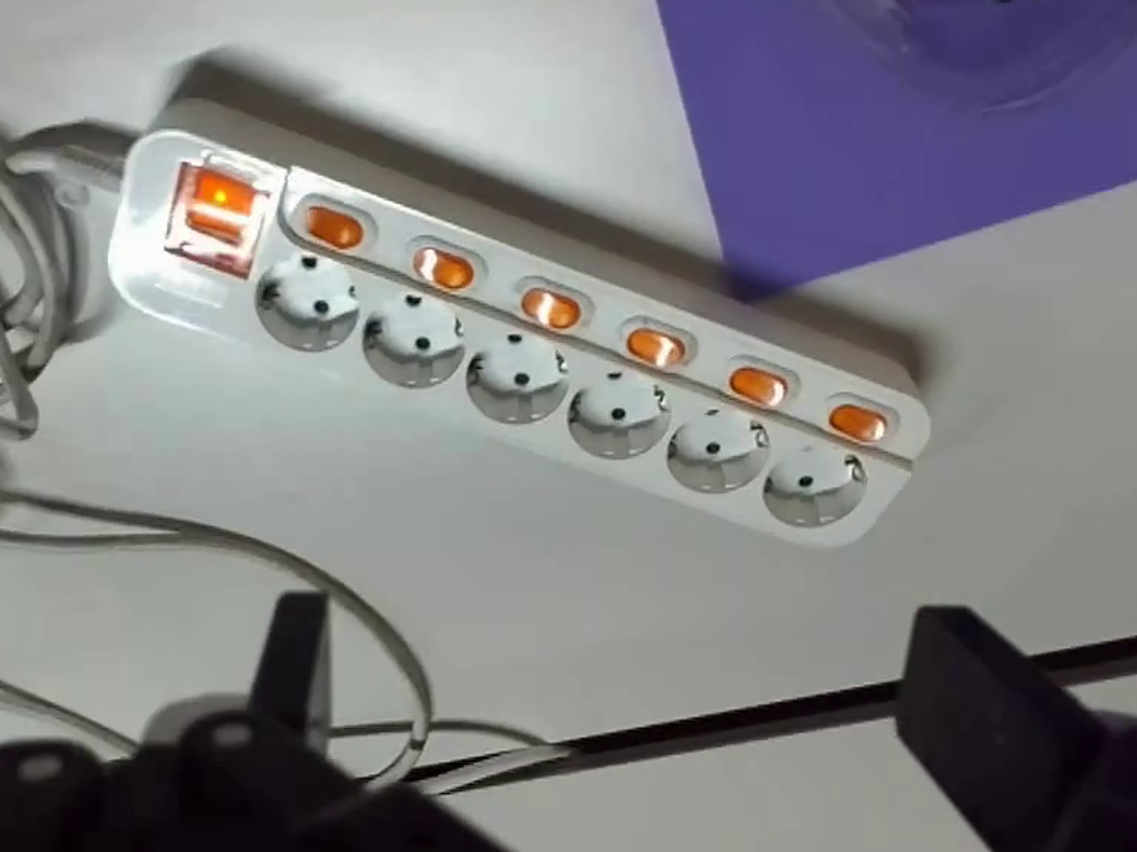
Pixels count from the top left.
<question>What does the power strip measure lengthwise (centimeters)? Use a full sentence.</question>
<answer>The object referred to as the power strip is roughly 31.3 cm long.</answer>
<question>Width across the power strip, please. Report lengths in centimeters. Use a full sentence.</question>
<answer>Width-wise, the power strip comes in at 8.1 cm.</answer>
<question>Work out how far the power strip is from the camera's viewpoint. Report lengths in centimeters. Use a full sentence.</question>
<answer>Measured from the camera, the power strip is 38.9 cm away.</answer>
